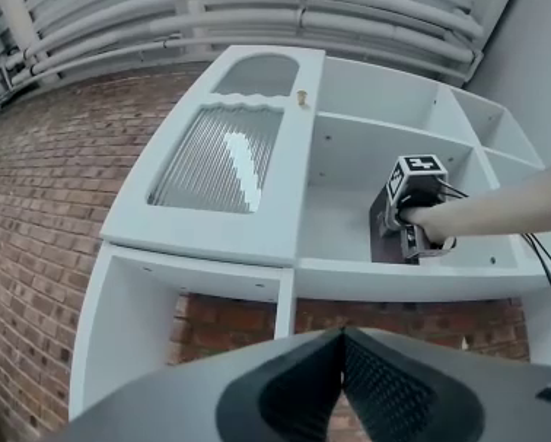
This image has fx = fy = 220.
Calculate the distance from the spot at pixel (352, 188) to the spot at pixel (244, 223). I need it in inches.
16.1in

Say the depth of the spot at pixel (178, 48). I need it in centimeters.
123.9cm

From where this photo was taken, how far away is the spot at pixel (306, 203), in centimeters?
59.6cm

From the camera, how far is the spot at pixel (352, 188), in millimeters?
596mm

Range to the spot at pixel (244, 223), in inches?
11.5in

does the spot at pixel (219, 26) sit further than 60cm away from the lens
yes

